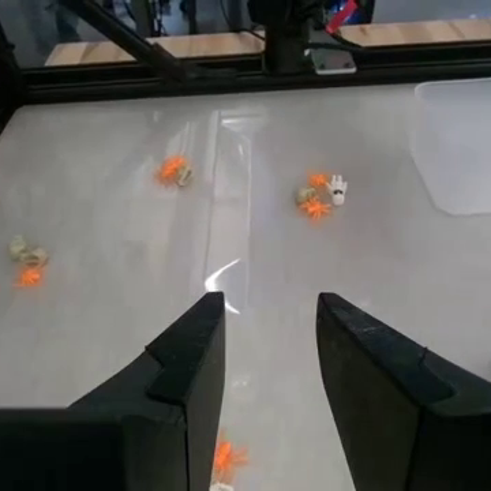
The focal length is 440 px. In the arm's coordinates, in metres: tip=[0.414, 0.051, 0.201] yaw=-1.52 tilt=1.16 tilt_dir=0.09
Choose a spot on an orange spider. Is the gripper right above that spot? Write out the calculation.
Orange spider: at (315, 209)
Spot straight below the gripper: below the image
Error right in the image: about 0.044 m
Error up in the image: about 0.252 m
Image right, in the arm's axes = (cos(yaw), sin(yaw)) = (cos(-1.52), sin(-1.52)) = (0.051, -0.999)
Image up, in the arm's axes = (-sin(yaw), cos(yaw)) = (0.999, 0.051)
Move = error right * image right + error up * image up = 0.044 * (0.051, -0.999) + 0.252 * (0.999, 0.051) = (0.254, -0.031) m
New position = tip + move = (0.414, 0.051) + (0.254, -0.031) = (0.668, 0.020) m
Length of the move = sqrt(0.254^2 + (-0.031)^2) = 0.256 m
Lined up (within 0.02 m)? 0.256 >= 0.02, so no
